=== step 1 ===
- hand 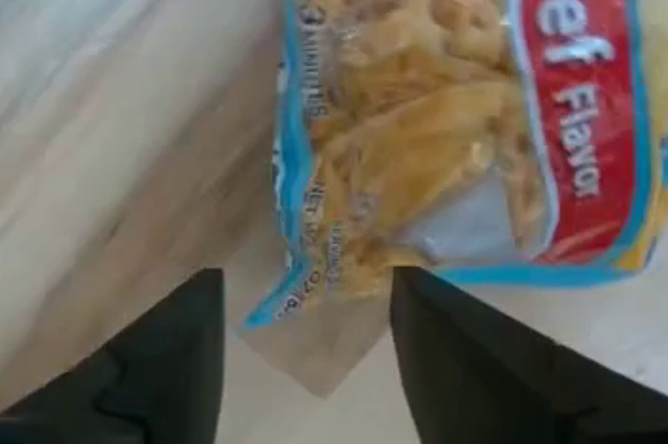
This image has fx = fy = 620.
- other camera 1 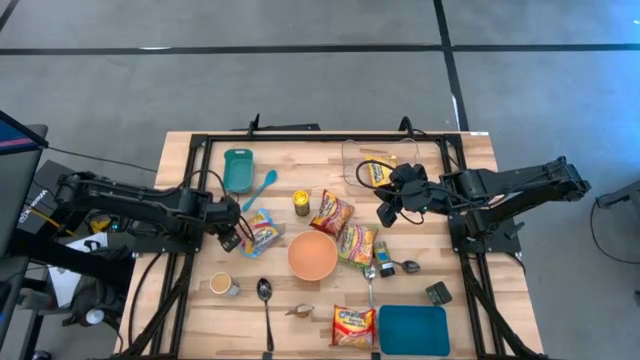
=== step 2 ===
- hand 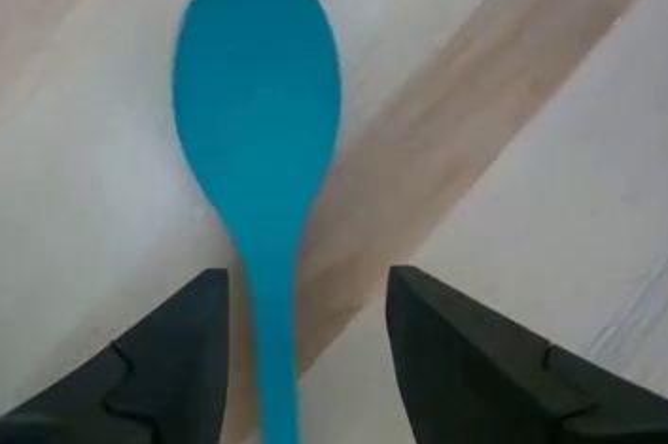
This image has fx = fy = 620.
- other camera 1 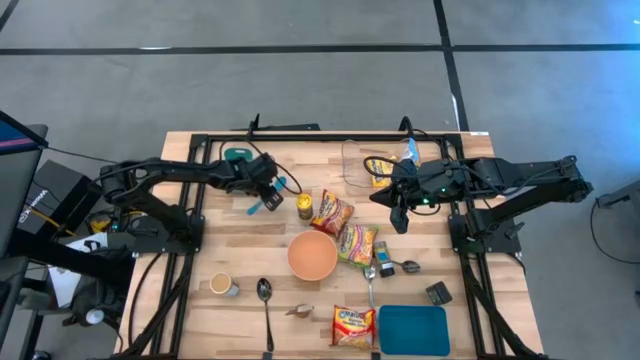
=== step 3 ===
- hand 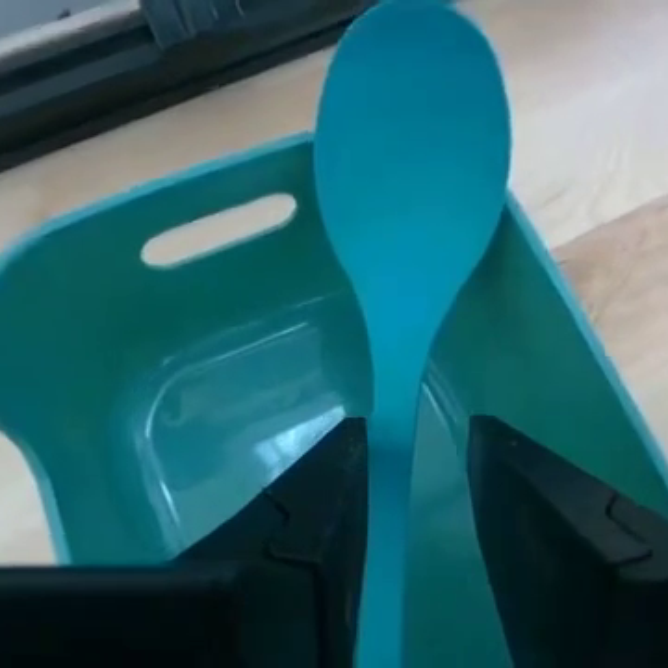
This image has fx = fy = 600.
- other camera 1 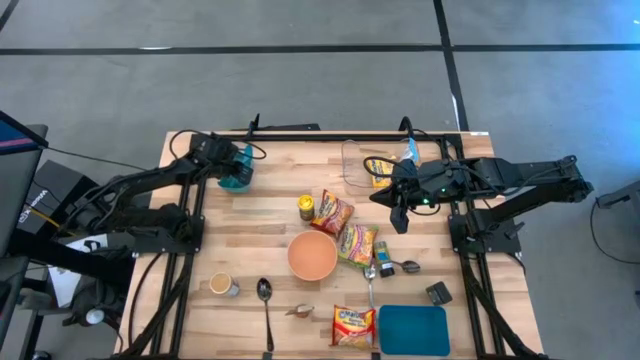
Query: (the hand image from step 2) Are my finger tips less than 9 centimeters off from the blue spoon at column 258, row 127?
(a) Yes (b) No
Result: a
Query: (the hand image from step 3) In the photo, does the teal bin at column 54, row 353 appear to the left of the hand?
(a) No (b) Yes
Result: b
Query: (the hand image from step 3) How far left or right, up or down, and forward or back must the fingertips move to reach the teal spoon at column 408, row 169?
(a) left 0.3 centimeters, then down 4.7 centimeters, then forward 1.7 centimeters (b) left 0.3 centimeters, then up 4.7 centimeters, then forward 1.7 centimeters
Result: b
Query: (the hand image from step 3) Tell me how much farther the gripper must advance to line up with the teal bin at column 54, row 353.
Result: 1.2 centimeters
